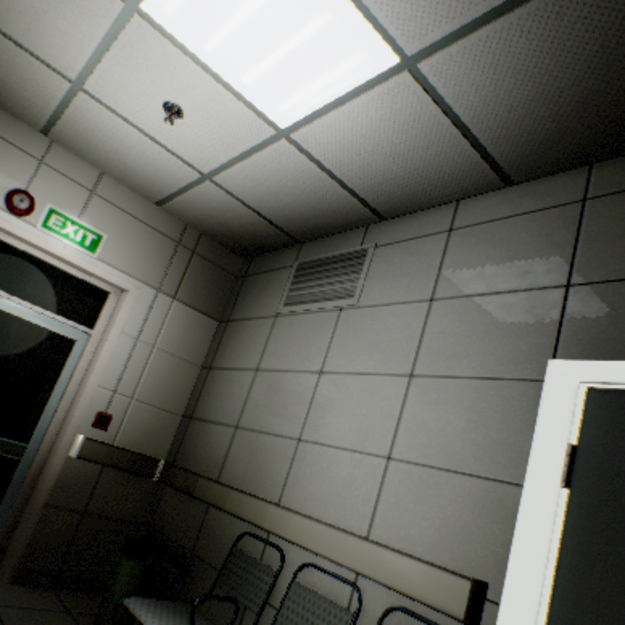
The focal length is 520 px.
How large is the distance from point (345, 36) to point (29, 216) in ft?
9.73

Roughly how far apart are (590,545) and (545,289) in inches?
47.7

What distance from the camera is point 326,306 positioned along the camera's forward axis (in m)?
3.85

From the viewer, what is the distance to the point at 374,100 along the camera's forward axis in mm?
2764

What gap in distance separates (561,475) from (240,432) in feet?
8.23

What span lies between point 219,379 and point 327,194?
1.92 m

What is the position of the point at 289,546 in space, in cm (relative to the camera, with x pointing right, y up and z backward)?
(-14, -142, -303)

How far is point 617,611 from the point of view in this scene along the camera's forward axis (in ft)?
5.51

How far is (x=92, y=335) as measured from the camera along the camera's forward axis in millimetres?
4497

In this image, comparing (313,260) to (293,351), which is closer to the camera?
(293,351)

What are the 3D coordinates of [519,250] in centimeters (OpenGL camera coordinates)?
(112, 32, -277)

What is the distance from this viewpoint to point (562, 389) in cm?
219

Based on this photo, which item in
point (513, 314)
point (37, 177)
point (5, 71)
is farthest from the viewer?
point (37, 177)

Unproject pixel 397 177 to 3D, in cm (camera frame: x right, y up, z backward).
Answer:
(54, 83, -329)

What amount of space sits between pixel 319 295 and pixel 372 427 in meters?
1.32

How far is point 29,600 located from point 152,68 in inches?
146

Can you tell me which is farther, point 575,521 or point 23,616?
point 23,616

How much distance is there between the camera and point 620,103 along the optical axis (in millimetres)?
2302

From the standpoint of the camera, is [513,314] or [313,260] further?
[313,260]

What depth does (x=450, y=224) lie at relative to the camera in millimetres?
3276

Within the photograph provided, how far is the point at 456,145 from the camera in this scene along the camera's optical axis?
286 cm

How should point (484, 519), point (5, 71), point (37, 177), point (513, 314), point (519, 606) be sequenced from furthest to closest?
point (37, 177), point (5, 71), point (513, 314), point (484, 519), point (519, 606)

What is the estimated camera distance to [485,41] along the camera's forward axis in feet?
7.38
